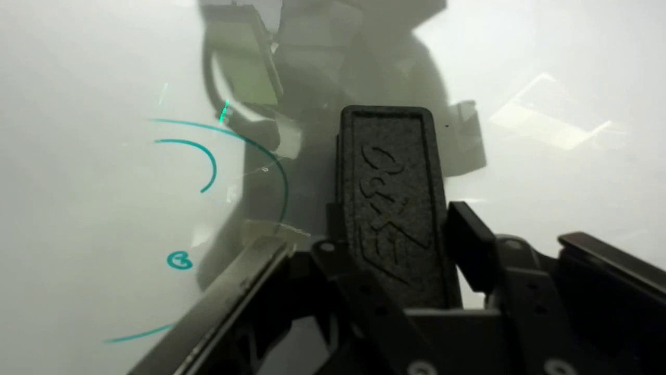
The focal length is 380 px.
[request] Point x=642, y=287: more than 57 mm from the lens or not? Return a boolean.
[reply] True
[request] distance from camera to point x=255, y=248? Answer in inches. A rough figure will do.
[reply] Roughly 5 in from the viewpoint.
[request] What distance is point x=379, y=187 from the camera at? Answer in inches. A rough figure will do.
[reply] About 7 in from the camera.
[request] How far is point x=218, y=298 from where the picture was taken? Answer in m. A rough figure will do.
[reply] Roughly 0.10 m.
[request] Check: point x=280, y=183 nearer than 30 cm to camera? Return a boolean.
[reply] True
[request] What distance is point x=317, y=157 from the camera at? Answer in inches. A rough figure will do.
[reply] Its depth is about 8 in.
